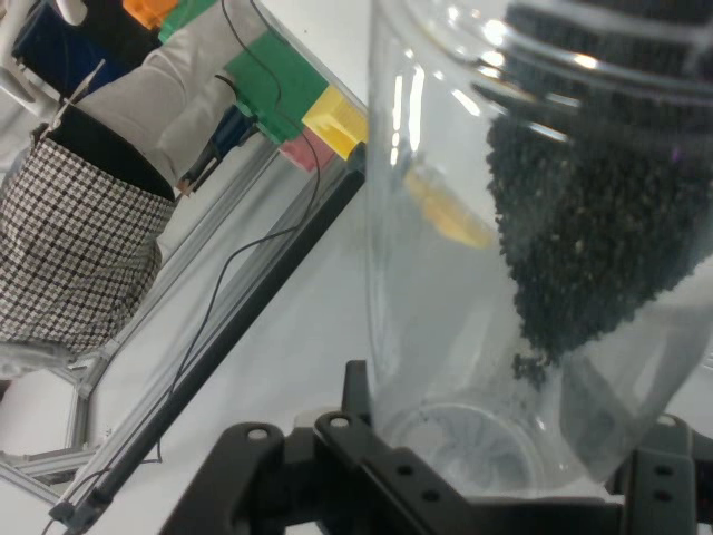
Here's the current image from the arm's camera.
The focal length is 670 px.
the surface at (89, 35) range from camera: 2.03 meters.
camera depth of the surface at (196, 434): 1.64 meters.
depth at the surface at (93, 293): 1.44 meters.
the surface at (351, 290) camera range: 1.56 meters.
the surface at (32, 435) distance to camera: 2.35 meters.
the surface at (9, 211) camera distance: 1.35 meters.
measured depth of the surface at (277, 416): 1.45 meters.
